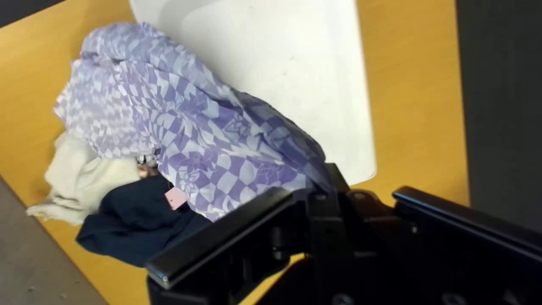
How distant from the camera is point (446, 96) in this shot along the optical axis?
64.4 centimetres

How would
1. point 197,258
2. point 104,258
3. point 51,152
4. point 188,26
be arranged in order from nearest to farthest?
point 197,258 < point 188,26 < point 51,152 < point 104,258

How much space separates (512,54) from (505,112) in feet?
0.403

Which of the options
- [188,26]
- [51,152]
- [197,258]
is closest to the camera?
[197,258]

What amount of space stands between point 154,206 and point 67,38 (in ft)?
1.044

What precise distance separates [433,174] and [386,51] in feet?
1.042

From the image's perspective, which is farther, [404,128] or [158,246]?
[404,128]

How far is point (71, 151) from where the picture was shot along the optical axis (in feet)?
1.739

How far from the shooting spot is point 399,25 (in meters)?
0.577

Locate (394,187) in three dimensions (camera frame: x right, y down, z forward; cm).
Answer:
(28.8, 8.0, 72.3)

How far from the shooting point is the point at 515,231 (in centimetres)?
9.8

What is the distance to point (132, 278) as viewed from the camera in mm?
729

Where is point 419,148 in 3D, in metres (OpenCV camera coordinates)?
(0.331, -0.009, 0.689)

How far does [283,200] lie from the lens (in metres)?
0.123

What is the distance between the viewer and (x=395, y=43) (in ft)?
1.933

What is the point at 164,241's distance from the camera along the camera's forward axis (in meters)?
0.552

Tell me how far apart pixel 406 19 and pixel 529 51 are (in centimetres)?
27.1

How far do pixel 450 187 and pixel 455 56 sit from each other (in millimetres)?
310

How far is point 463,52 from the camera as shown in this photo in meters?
0.606

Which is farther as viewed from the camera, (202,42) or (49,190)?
(49,190)

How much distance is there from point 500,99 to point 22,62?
91.3 cm

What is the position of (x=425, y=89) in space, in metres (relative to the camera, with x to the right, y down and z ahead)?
(0.315, -0.130, 0.633)

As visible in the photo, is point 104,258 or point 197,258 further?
point 104,258
